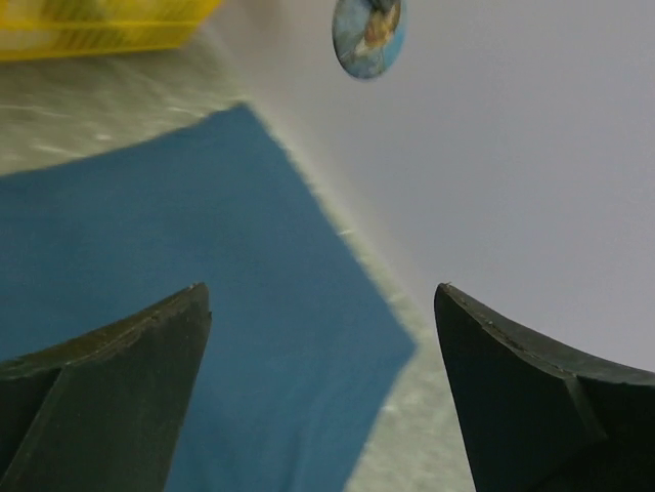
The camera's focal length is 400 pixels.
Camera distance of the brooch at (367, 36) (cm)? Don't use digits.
seventeen centimetres
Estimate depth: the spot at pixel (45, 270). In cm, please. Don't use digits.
thirty-six centimetres
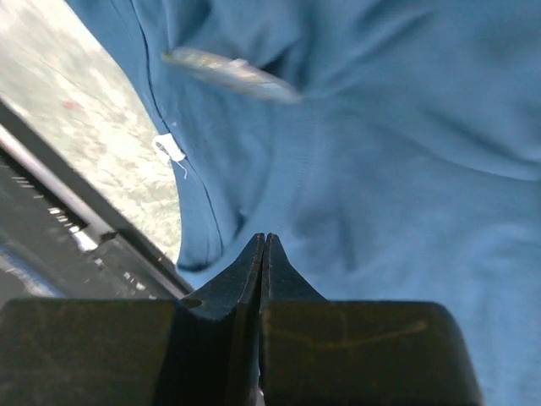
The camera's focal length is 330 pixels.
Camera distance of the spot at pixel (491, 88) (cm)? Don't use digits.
fourteen centimetres
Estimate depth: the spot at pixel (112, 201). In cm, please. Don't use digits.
twenty centimetres
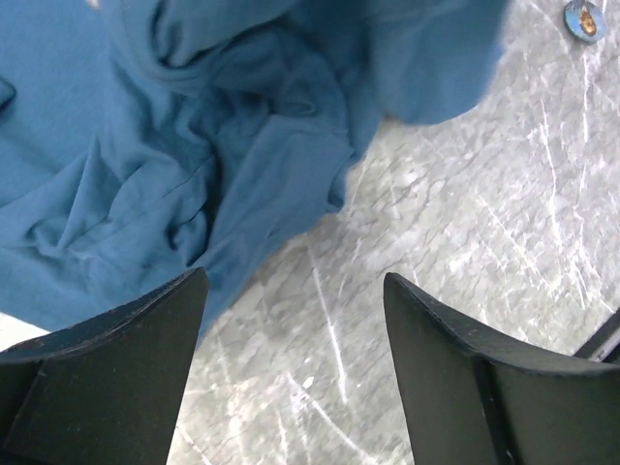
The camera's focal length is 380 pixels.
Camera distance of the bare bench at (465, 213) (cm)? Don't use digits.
thirty-one centimetres
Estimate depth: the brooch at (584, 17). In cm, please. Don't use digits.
thirty-four centimetres
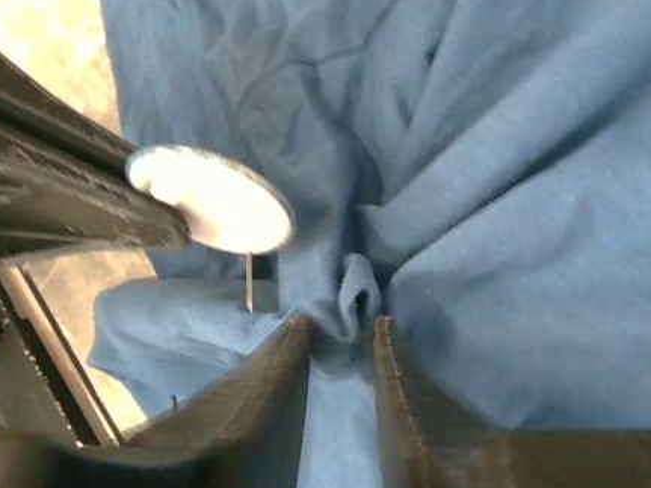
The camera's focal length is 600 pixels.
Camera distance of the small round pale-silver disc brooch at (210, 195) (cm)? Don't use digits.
fifteen centimetres
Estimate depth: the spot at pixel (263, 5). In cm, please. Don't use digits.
twenty-one centimetres
